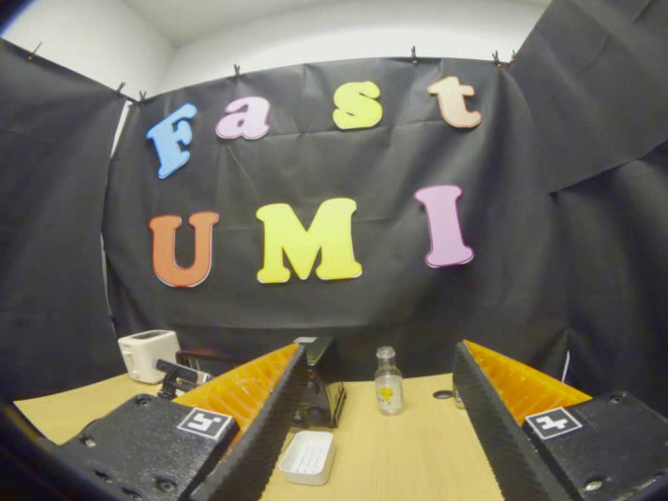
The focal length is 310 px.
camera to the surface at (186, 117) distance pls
1072 millimeters
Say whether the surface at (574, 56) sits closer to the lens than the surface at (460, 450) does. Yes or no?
No
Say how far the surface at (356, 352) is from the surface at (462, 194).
691 millimeters
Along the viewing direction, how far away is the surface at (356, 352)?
932 millimeters
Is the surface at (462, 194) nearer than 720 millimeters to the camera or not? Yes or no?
No
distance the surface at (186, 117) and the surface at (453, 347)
1450 millimeters
